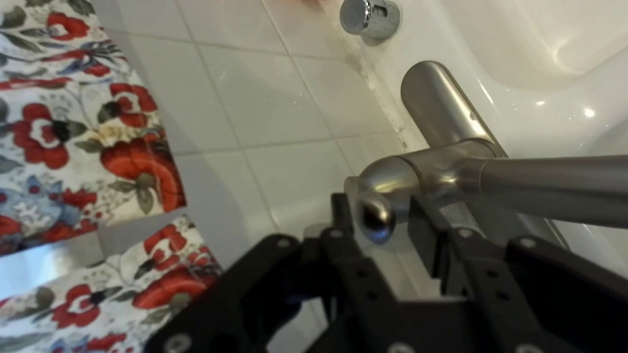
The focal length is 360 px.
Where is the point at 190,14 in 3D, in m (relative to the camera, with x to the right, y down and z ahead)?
(-0.117, -0.153, 0.339)

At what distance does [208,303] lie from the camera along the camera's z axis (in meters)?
0.092

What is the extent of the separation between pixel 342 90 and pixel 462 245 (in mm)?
326

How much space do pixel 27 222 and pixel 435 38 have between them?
1.300 ft

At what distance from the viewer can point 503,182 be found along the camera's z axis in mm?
213

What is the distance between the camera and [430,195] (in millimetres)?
259

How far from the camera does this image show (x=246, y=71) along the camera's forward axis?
13.45 inches

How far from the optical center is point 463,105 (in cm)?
38.3

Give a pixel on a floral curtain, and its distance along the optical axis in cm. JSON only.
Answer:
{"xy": [73, 122], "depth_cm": 14.4}

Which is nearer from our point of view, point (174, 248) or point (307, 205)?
point (174, 248)

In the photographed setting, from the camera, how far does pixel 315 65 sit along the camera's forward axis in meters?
0.413

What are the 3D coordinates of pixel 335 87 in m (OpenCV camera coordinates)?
(0.023, -0.104, 0.415)

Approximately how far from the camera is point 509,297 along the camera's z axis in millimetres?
88

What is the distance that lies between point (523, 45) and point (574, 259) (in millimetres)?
472

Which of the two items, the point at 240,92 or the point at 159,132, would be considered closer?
the point at 159,132

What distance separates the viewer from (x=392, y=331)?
0.074m

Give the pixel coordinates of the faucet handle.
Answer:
(377, 220)

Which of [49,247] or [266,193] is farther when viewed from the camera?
[266,193]

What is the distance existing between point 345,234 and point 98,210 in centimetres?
10.3
